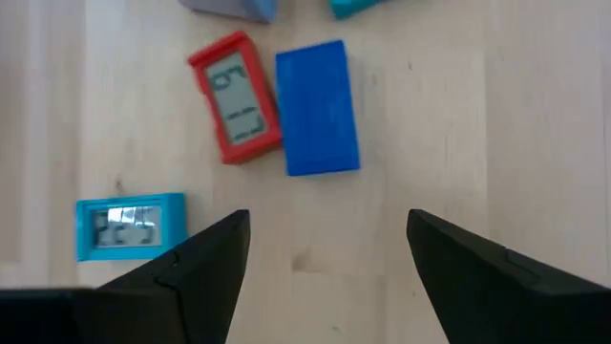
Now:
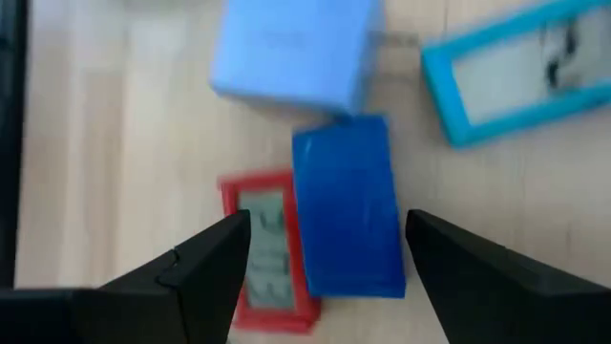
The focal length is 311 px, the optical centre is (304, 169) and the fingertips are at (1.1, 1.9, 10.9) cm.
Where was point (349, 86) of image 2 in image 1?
out of view
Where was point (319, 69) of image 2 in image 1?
out of view
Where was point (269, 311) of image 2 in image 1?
[245, 143]
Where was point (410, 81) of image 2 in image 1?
out of view
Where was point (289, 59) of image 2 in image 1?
out of view
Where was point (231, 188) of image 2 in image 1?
[199, 60]
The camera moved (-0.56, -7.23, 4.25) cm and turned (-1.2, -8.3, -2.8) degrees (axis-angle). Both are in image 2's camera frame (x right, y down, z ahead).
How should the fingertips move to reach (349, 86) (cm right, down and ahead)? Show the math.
In image 1: out of view, so can't triangulate
Depth ≈ 10.3 cm
Right of the camera = (x - centre x) · depth / focal length = (349 - 304) · 10.3 / 311 = 1.5 cm
Down from the camera = (y - centre y) · depth / focal length = (86 - 169) · 10.3 / 311 = -2.7 cm
Offset = (right, down, depth) - fingertips = (1.5, -2.7, 10.3) - (1.1, 1.9, 10.9) = (0.4, -4.6, -0.6) cm
Between the fingers? no
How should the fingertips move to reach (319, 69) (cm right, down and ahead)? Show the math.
In image 1: out of view, so can't triangulate
Depth ≈ 10.6 cm
Right of the camera = (x - centre x) · depth / focal length = (319 - 304) · 10.6 / 311 = 0.5 cm
Down from the camera = (y - centre y) · depth / focal length = (69 - 169) · 10.6 / 311 = -3.4 cm
Offset = (right, down, depth) - fingertips = (0.5, -3.4, 10.6) - (1.1, 1.9, 10.9) = (-0.6, -5.3, -0.3) cm
Between the fingers? no
